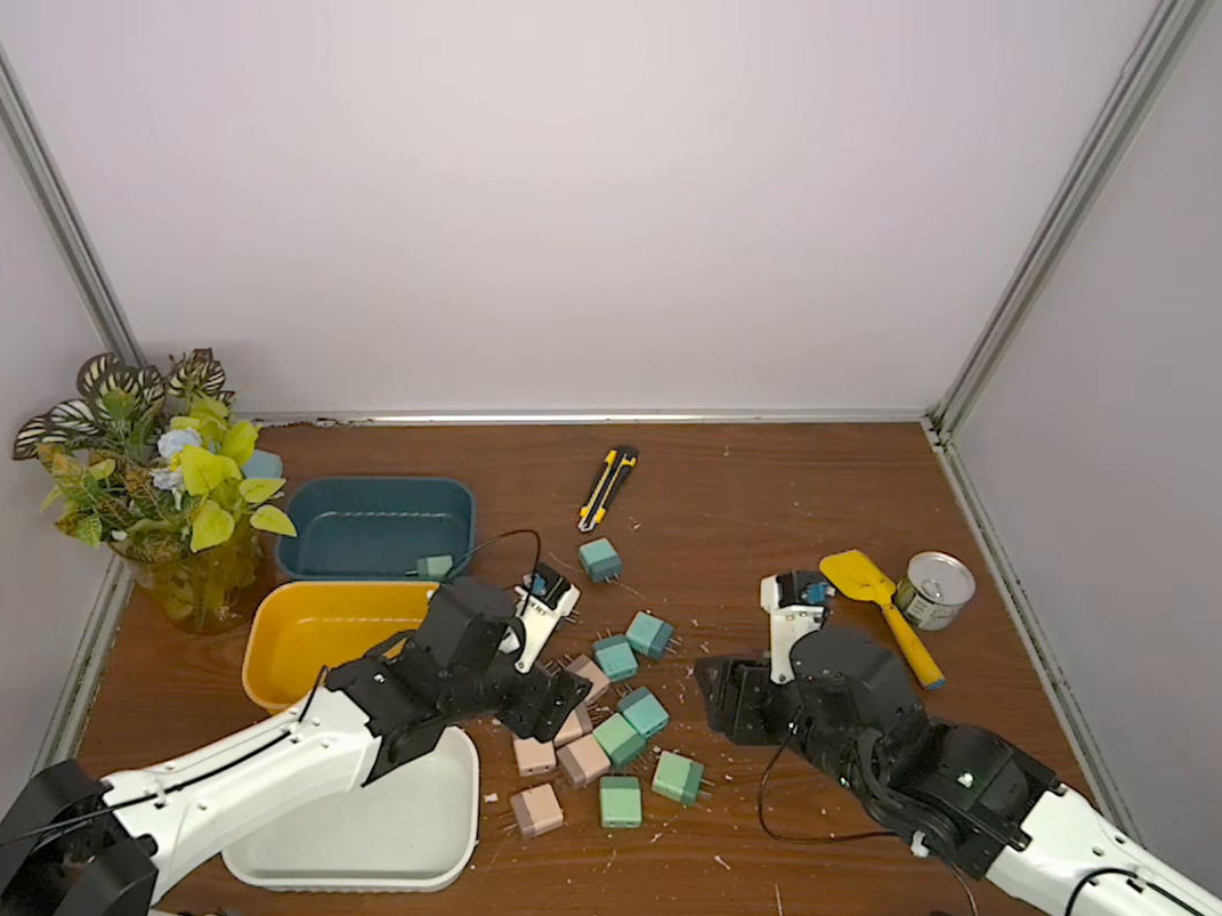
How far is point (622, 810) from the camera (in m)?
0.844
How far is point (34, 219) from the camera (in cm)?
96.8
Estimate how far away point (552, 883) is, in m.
0.824
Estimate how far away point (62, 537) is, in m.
0.877
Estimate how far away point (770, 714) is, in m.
0.663
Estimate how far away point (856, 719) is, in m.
0.556
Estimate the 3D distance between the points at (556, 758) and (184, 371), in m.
0.578
